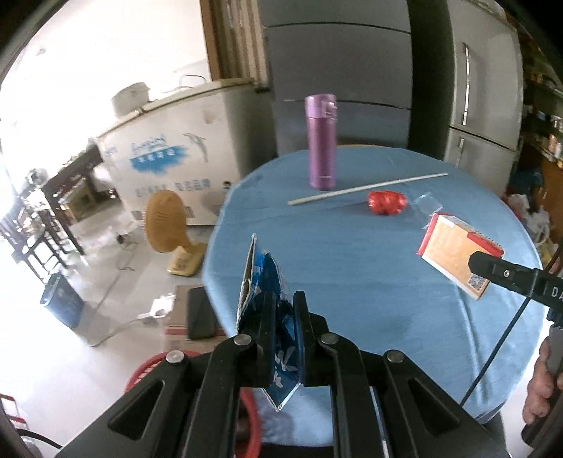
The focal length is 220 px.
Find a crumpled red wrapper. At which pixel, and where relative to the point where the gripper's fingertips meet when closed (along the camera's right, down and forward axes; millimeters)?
[386,202], offset (203, -110, 248)

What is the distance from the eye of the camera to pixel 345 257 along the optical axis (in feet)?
1.092

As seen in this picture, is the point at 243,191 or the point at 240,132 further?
the point at 240,132

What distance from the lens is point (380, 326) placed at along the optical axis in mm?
241

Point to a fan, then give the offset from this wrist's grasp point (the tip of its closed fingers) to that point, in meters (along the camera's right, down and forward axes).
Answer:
(165, 226), offset (-0.579, -0.111, 0.827)

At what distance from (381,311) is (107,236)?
6.930 ft

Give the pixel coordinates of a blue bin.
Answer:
(63, 299)

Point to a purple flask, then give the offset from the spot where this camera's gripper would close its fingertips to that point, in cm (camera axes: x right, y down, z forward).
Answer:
(321, 141), offset (8.2, -24.4, 28.1)

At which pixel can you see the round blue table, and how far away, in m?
(369, 268), 0.311 m

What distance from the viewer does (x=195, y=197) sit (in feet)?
3.826

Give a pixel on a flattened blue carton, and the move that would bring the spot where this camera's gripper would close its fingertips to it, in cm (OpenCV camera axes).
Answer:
(262,282), offset (-1.0, -1.3, -1.9)

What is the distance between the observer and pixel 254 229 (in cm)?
39.9

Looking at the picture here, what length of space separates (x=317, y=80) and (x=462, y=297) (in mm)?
808

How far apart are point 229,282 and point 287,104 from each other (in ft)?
2.407

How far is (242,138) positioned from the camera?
3.347ft

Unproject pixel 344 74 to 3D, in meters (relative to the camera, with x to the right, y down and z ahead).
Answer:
(0.230, -0.617, 0.600)

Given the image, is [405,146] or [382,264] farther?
[405,146]

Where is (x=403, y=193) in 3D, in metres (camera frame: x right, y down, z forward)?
(0.296, -0.116, 0.457)

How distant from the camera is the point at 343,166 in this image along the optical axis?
579 millimetres

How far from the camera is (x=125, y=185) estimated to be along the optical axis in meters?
1.173

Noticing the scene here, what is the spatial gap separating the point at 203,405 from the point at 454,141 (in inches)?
44.73

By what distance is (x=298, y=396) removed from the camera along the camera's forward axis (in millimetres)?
193

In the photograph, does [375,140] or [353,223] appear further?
[375,140]
